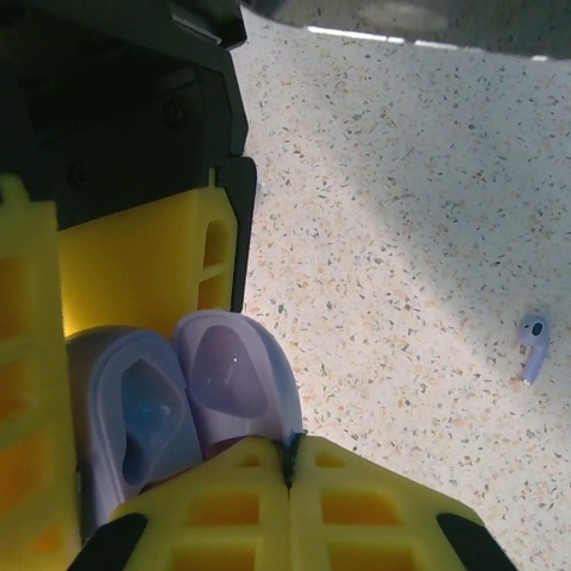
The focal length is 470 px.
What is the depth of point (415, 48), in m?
0.267
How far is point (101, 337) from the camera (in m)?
0.079
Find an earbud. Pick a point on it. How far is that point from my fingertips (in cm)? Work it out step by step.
Where the fingertips would meet: pixel (290, 463), depth ~ 9.3 cm
Earbud: pixel (534, 327), depth ~ 22.7 cm
Forward = object depth - fingertip depth = 22.7 - 9.3 = 13.4 cm
Right of the fingertips ~ 12.2 cm
Down from the fingertips ~ -1.6 cm
Straight-line distance = sqrt(forward**2 + right**2 + down**2) = sqrt(13.4**2 + 12.2**2 + (-1.6)**2) = 18.2 cm
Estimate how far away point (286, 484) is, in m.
0.070
